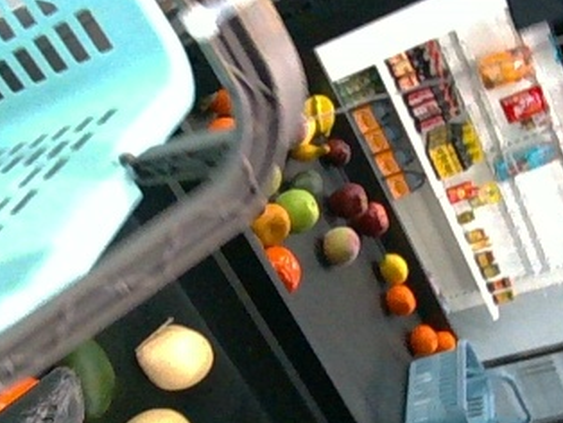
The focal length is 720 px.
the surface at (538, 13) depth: 36.2 cm
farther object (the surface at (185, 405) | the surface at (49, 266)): the surface at (185, 405)
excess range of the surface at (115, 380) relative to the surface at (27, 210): 50.3 cm
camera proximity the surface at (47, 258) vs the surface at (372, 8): the surface at (47, 258)
